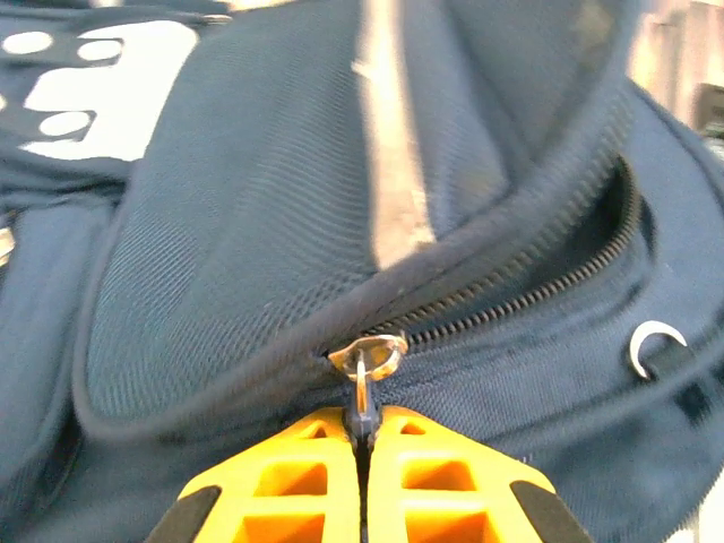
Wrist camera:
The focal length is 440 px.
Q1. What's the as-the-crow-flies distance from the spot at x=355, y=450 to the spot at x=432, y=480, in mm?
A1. approx. 13mm

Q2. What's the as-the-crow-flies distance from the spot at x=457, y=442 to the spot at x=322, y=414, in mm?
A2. approx. 27mm

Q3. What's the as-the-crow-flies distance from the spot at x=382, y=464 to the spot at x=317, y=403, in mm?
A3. approx. 32mm

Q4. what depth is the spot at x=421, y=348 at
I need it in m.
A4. approx. 0.095m

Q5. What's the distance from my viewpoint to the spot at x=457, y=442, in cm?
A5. approx. 7.4cm

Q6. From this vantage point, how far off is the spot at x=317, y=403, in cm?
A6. approx. 9.7cm

